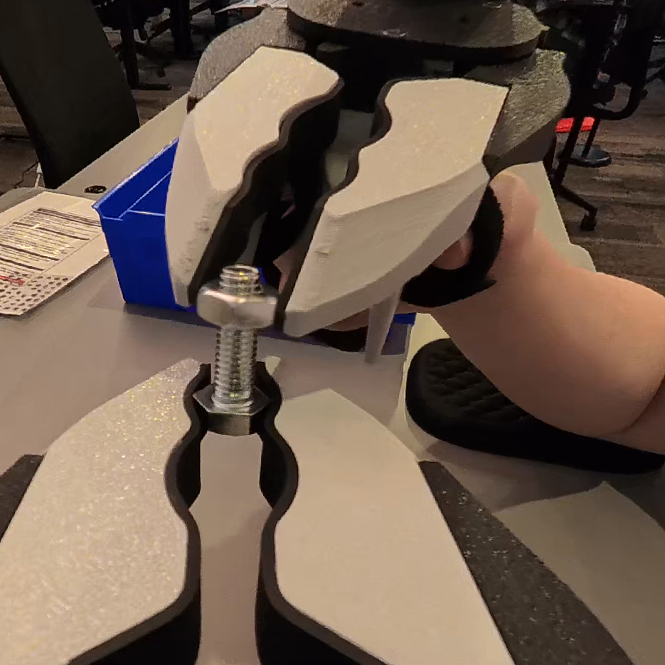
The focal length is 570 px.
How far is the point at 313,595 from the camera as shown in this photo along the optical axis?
0.069 metres

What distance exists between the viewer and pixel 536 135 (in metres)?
0.144

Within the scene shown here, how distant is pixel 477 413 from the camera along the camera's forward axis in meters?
0.441

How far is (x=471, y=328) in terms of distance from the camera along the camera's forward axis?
332mm

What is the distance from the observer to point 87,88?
4.170 feet

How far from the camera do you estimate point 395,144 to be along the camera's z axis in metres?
0.132

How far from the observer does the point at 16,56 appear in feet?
3.476
